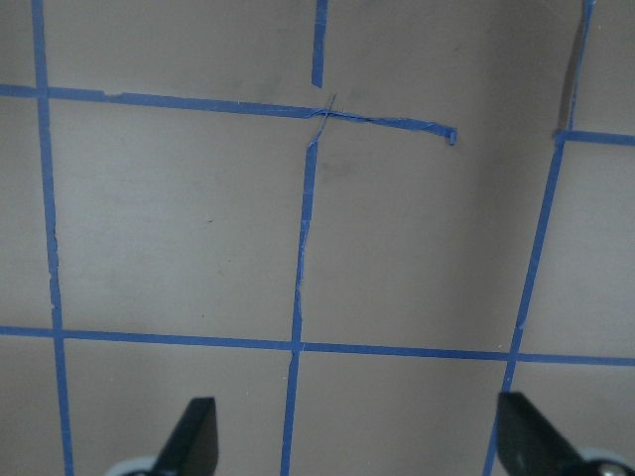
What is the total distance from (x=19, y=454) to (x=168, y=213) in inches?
13.18

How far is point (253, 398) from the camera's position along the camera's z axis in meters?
0.506

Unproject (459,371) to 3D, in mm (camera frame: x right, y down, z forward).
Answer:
(156, 146, 509)

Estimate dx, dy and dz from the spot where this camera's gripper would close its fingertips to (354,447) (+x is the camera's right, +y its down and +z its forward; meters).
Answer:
(0.029, 0.182, 0.370)

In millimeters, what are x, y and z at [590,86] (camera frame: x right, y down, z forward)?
(256, -144, 431)

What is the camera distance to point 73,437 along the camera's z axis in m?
0.510

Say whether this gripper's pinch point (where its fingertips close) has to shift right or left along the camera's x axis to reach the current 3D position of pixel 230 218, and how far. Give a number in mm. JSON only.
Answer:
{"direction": "left", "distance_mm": 98}

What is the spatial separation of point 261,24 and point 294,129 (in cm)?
9.4

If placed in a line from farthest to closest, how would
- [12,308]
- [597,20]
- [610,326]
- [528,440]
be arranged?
[610,326] > [12,308] > [597,20] > [528,440]

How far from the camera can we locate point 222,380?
1.636ft

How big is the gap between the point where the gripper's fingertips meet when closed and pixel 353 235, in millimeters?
308

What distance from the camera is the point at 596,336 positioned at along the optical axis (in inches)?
19.89

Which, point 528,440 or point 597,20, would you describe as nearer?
point 528,440

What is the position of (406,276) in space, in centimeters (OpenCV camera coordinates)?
(9.0, 3.8, 47.6)

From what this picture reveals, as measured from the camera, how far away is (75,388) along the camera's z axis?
493 mm

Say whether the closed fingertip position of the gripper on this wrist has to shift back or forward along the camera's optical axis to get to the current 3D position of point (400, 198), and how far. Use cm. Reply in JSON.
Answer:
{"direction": "forward", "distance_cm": 29.2}

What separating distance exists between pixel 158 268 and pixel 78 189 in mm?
104

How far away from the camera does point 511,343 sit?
50.3 cm

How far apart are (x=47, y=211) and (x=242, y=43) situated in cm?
24.4

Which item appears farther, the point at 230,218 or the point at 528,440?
the point at 230,218

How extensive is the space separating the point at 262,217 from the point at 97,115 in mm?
175

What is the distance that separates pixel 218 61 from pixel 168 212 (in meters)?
0.148

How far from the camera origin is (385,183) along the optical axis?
448mm

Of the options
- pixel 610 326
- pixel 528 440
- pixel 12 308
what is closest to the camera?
pixel 528 440

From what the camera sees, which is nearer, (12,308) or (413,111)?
(413,111)

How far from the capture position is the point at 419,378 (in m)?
0.509

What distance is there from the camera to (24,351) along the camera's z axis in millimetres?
479
